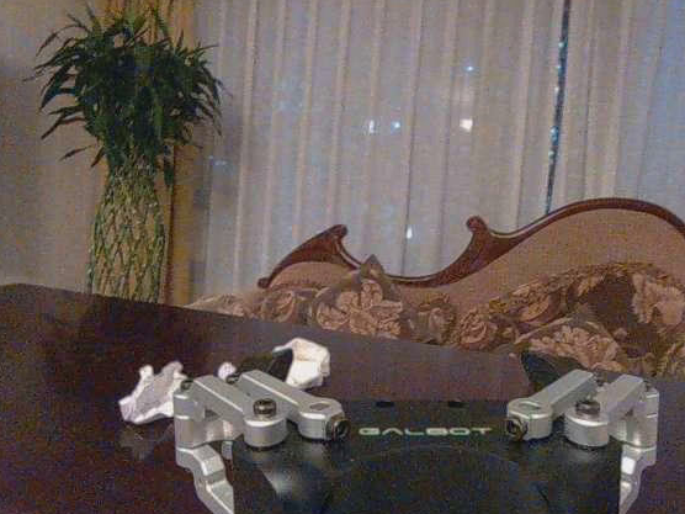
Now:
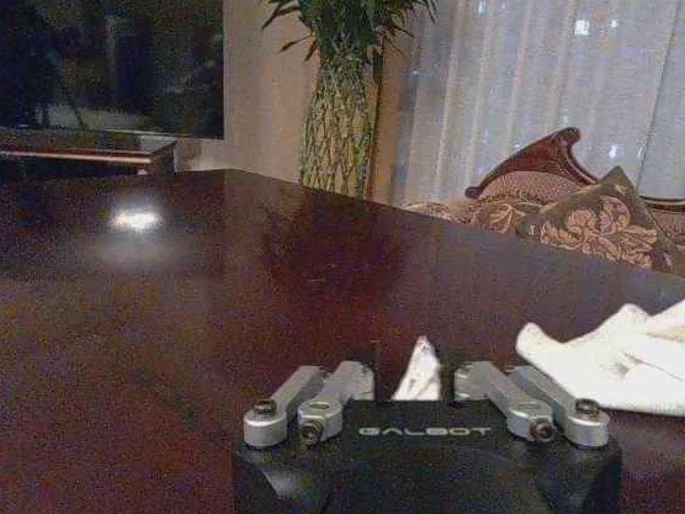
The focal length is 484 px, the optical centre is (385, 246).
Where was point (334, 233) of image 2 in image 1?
[113, 329]
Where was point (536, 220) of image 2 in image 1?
[313, 302]
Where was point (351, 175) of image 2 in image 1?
[146, 275]
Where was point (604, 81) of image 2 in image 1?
[368, 185]
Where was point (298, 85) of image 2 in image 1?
[85, 187]
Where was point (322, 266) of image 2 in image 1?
[101, 352]
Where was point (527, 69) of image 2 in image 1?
[307, 174]
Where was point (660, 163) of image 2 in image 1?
[417, 247]
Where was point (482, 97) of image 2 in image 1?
[271, 198]
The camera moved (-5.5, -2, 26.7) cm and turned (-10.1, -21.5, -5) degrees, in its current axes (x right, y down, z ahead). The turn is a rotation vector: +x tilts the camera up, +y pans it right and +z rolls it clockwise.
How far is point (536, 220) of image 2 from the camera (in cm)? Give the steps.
In image 1: (313, 302)
Lens distortion: small
Corrected for the turn = (313, 302) rotated by (10.1, 21.5, 5) degrees = (496, 217)
Shift in x = 496 - 536 = -40 px
Pixels from centre = 496 - 385 = 111 px
Depth = (focal length · move right - pixels from centre · move ahead) / shift = (484 · (-5.5) - 111 · 26.7) / (-40) = (-2662 - 2963.7) / (-40) = -5625.7 / (-40) = 140.6 cm
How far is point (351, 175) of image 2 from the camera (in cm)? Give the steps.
In image 1: (146, 275)
Lens distortion: small
Corrected for the turn = (146, 275) rotated by (10.1, 21.5, 5) degrees = (346, 178)
Shift in x = 346 - 351 = -5 px, too small to triangulate
Depth by eye ≈ 214.6 cm
